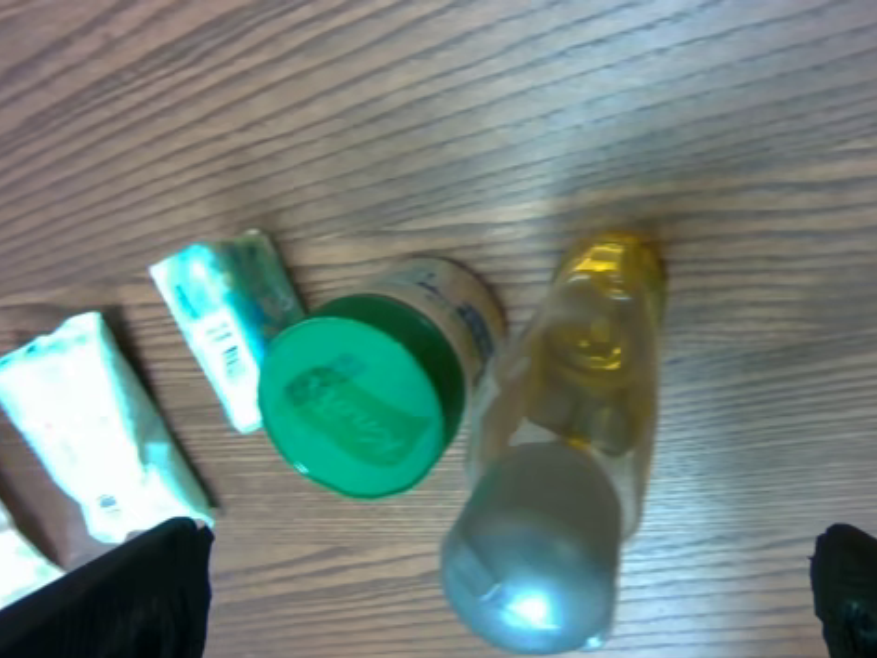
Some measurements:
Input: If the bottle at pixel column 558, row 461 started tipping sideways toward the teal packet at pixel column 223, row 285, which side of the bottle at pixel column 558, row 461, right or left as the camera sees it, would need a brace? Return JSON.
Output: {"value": "left"}
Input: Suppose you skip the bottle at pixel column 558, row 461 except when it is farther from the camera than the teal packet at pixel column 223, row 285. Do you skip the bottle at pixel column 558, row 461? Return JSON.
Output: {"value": "yes"}
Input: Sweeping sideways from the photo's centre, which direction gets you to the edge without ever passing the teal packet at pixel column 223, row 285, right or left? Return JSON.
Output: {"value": "right"}
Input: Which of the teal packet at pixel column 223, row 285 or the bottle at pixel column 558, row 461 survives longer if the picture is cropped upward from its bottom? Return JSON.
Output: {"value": "the teal packet"}
